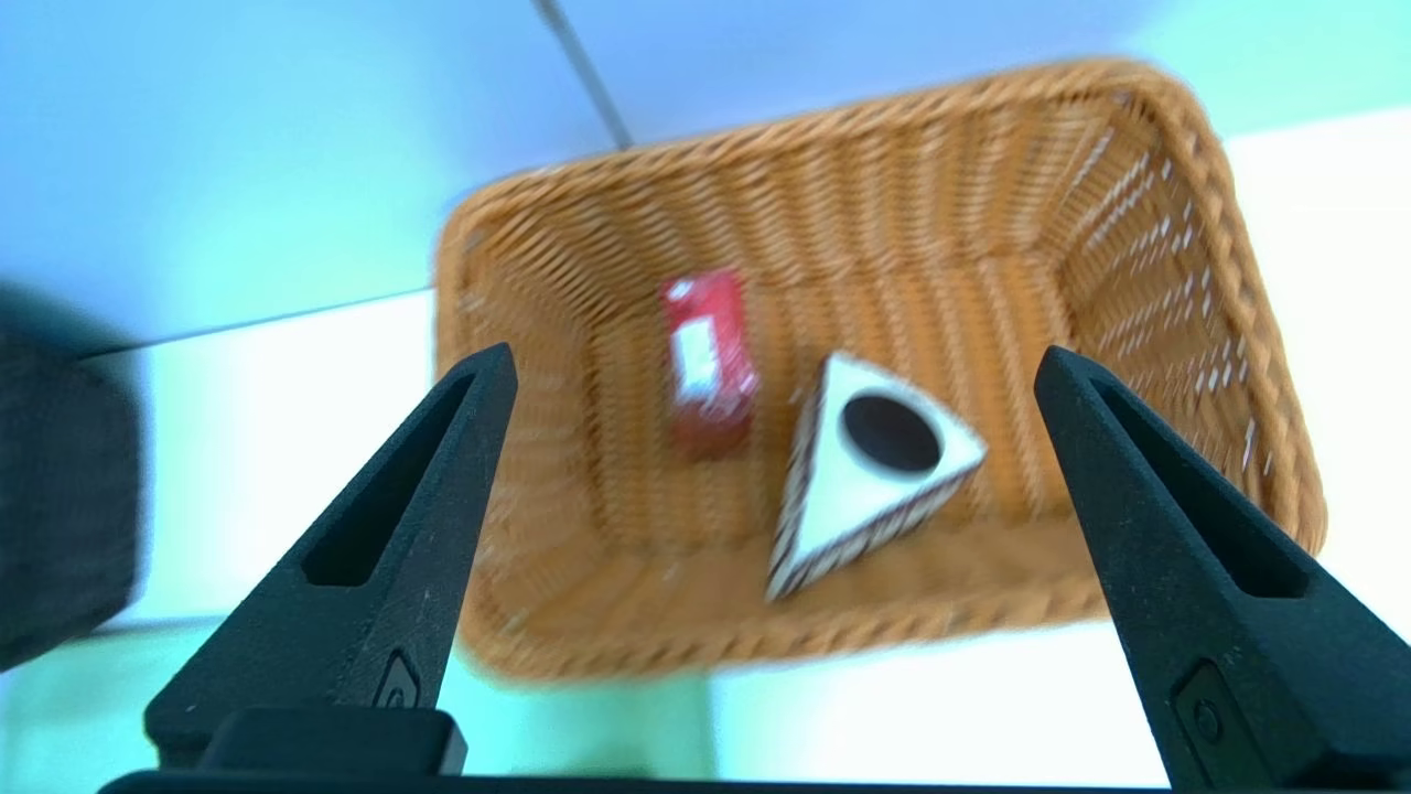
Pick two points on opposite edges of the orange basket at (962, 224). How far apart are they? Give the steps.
True span ≈ 19.3 cm
Opposite edges: (799, 118), (907, 640)
Span in pixels = √((907 - 799)² + (640 - 118)²) = 533 px
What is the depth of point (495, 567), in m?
0.272
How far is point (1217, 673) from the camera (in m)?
0.072
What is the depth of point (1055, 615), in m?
0.221
